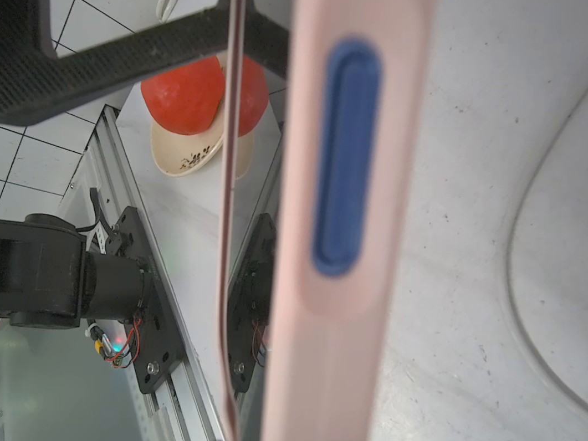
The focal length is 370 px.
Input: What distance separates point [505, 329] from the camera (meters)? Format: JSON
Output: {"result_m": 0.188}
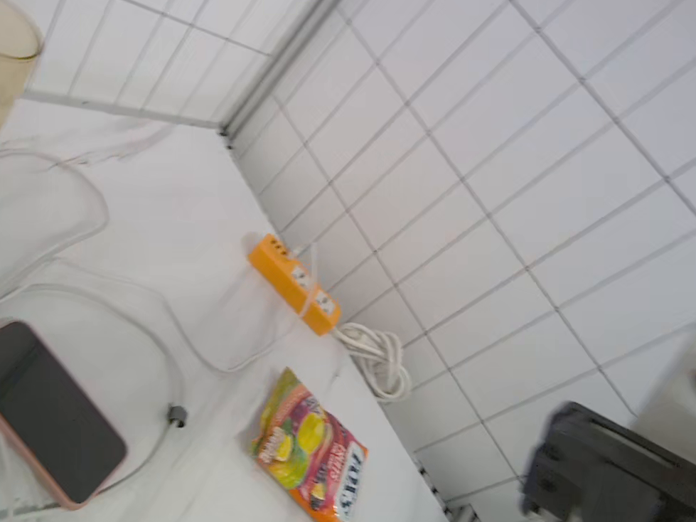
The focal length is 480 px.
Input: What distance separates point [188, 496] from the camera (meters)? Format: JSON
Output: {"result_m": 0.408}
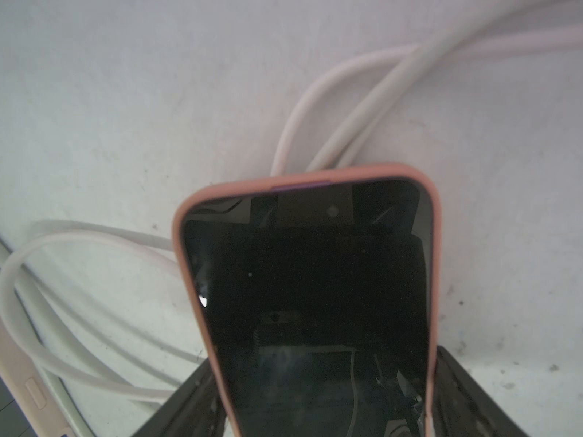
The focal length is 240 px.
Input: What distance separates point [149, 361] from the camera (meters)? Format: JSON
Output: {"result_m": 0.118}
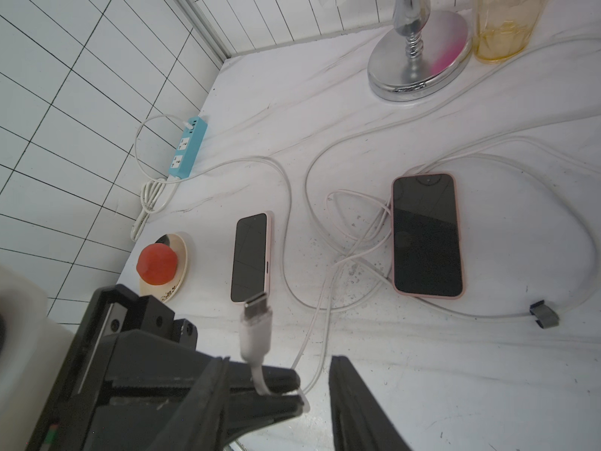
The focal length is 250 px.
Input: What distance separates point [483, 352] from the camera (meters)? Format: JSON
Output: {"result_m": 0.278}
